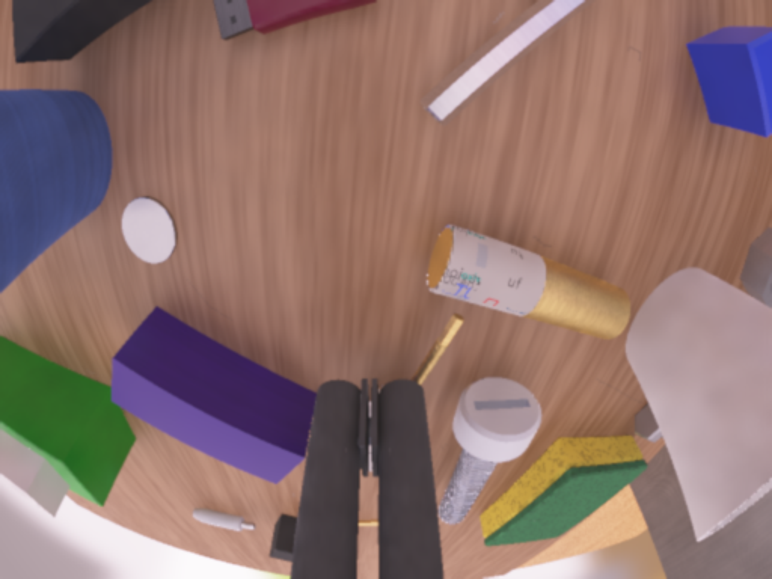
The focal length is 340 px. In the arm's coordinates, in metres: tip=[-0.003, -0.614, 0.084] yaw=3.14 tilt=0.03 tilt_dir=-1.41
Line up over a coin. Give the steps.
Coin: pixel (150, 229)
Going straight down, the gripper lands at: (372, 358)
Offset right in the picture ~ -0.070 m
Offset up in the picture ~ 0.052 m
Picture right, in the arm's axes = (cos(yaw), sin(yaw)) = (cos(3.14), sin(3.14)) = (-1.000, 0.002)
Picture up, in the arm's axes = (-sin(yaw), cos(yaw)) = (-0.002, -1.000)
Move = offset right * picture right + offset up * picture up = -0.070 * (-1.000, 0.002) + 0.052 * (-0.002, -1.000) = (0.070, -0.052) m
New position = tip + move = (-0.003, -0.614) + (0.070, -0.052) = (0.067, -0.666) m
Distance to move = sqrt(0.070**2 + (-0.052)**2) = 0.087 m
Already lined up (within 0.02 m)? 0.087 >= 0.02, so no
